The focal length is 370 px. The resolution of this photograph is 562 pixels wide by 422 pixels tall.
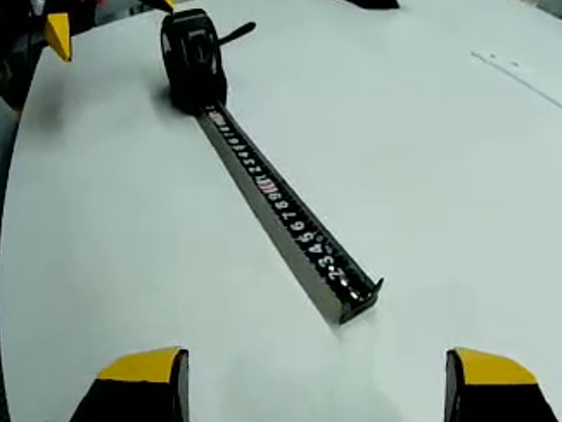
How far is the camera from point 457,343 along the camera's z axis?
0.172 meters

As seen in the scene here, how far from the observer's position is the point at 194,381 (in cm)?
16.3

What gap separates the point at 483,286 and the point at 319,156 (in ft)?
0.494

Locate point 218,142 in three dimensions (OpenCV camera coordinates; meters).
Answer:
(-0.049, -0.053, 0.282)

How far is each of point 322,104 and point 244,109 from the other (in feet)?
0.234

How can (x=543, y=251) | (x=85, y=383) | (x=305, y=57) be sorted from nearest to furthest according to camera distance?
(x=85, y=383), (x=543, y=251), (x=305, y=57)

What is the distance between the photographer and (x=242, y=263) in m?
0.211

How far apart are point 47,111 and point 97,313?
0.900 feet

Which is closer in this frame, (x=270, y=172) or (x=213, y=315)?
(x=213, y=315)

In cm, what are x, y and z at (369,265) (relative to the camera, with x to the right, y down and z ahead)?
(5.1, 3.2, 20.8)

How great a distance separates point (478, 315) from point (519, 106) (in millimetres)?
279

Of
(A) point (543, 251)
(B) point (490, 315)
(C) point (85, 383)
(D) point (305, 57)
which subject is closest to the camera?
(C) point (85, 383)

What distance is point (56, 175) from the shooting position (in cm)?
26.6

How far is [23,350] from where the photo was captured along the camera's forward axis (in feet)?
0.540

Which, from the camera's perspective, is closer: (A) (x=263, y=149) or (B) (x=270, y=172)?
(B) (x=270, y=172)

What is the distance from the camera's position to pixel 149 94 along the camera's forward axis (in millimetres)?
347

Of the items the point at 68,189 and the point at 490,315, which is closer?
the point at 490,315

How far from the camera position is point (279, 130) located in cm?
29.7

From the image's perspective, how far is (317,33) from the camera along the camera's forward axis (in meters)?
0.451

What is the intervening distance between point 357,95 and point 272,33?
0.190 m

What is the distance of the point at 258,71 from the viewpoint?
0.371m

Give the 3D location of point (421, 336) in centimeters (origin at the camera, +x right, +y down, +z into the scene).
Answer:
(7.2, 6.8, 17.6)

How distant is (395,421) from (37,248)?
0.242 metres
